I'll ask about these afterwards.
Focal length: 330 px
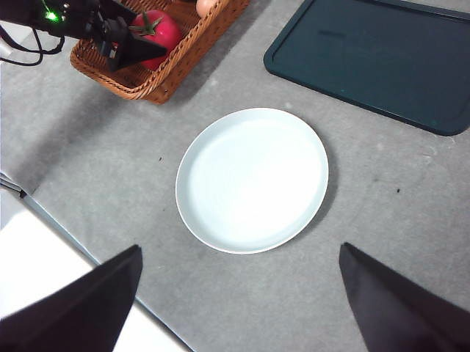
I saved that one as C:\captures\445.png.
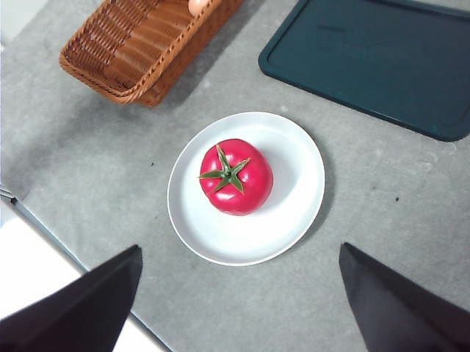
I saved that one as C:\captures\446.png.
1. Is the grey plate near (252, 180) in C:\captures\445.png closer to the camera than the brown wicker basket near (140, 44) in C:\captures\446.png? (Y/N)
Y.
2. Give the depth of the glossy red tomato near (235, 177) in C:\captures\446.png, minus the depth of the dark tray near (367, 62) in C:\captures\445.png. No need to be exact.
-93 millimeters.
